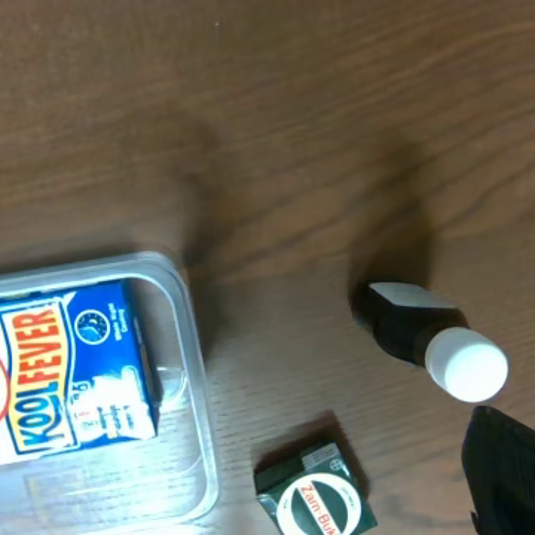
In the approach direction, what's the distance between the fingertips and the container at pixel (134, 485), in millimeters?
About 178 mm.
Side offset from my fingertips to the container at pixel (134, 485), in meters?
Left 0.066 m.
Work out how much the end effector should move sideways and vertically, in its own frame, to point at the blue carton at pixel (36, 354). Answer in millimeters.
Left 116 mm and down 100 mm.
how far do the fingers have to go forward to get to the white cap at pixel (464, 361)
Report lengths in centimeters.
About 10.8 cm.
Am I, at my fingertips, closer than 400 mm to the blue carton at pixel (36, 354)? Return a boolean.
True
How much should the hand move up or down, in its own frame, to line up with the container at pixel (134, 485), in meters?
Down 0.218 m.
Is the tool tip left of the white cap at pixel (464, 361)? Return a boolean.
True
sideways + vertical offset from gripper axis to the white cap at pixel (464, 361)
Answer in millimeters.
Right 108 mm and down 58 mm.
